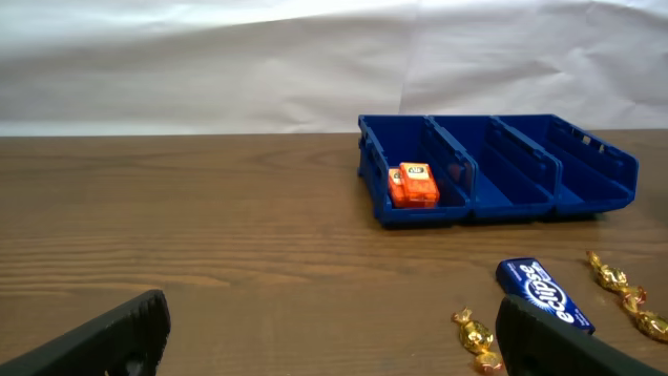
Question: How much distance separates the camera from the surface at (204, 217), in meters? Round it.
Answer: 0.39m

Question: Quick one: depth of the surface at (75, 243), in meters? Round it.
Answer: 0.35m

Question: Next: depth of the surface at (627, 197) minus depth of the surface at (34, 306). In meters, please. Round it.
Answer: 0.11m

